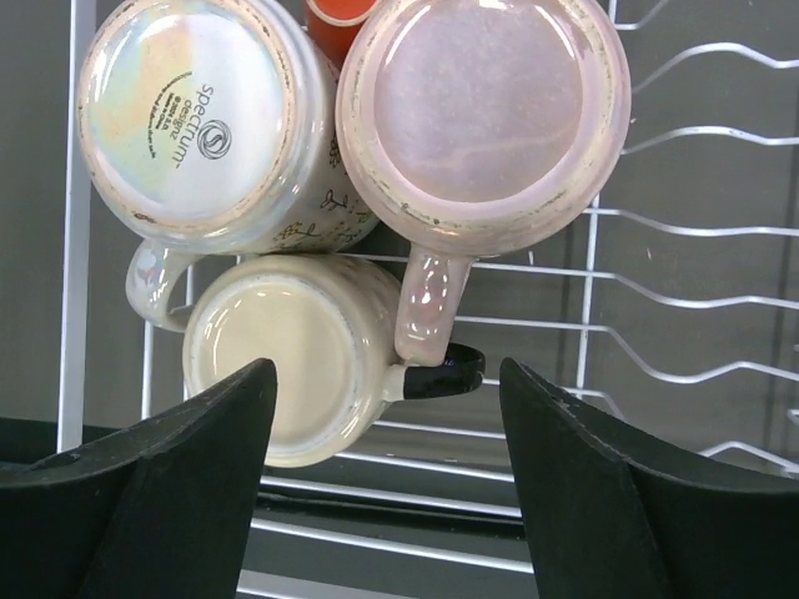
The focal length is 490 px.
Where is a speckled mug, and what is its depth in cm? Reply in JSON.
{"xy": [200, 120], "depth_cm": 15.2}
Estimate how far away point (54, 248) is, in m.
0.314
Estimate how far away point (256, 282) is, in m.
0.184
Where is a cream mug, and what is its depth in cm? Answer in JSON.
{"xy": [294, 361], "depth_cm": 18.5}
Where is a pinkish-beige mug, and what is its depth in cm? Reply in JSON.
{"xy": [481, 120], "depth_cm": 13.9}
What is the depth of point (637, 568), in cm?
6.7
